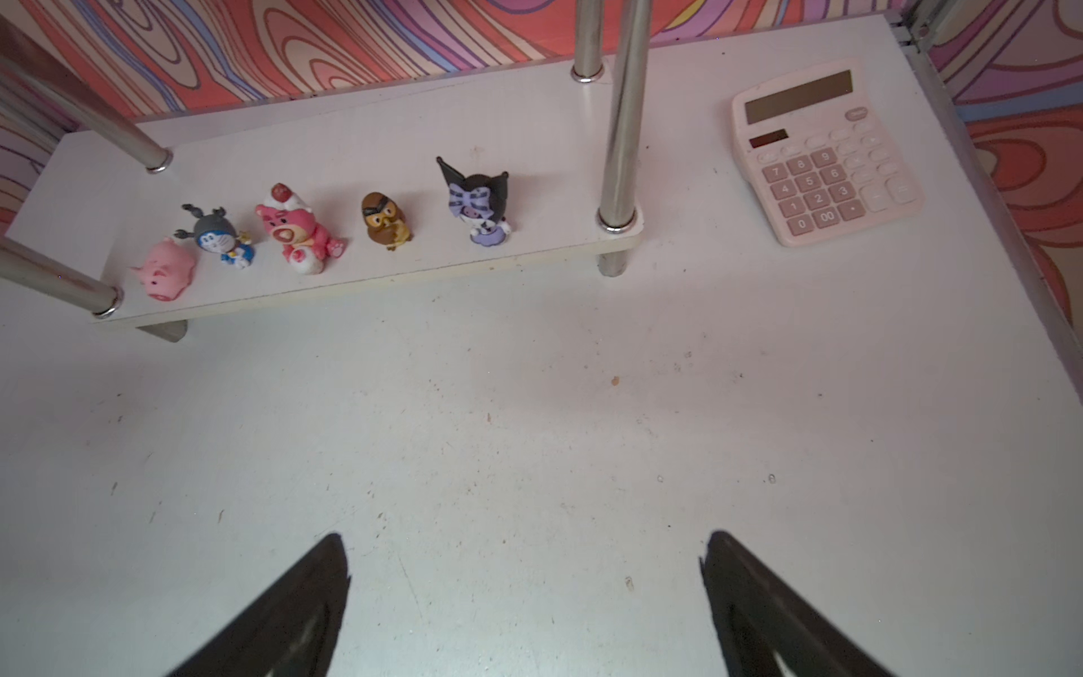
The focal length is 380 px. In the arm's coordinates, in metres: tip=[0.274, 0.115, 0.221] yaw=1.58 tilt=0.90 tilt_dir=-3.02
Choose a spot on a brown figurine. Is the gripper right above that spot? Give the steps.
Brown figurine: pixel (385, 219)
Where the gripper would land: (563, 533)
Gap right in the picture ≈ -0.124 m
Gap up in the picture ≈ 0.204 m
Picture right, in the arm's axes = (cos(yaw), sin(yaw)) = (cos(1.58), sin(1.58)) = (-0.009, 1.000)
Picture up, in the arm's axes = (-sin(yaw), cos(yaw)) = (-1.000, -0.009)
Move = gap right * picture right + gap up * picture up = -0.124 * (-0.009, 1.000) + 0.204 * (-1.000, -0.009) = (-0.203, -0.126) m
Target = tip + move = (0.274, 0.115) + (-0.203, -0.126) = (0.071, -0.011) m
Distance to move = sqrt((-0.203)^2 + (-0.126)^2) = 0.239 m
Lined up (within 0.02 m)? 0.239 >= 0.02, so no
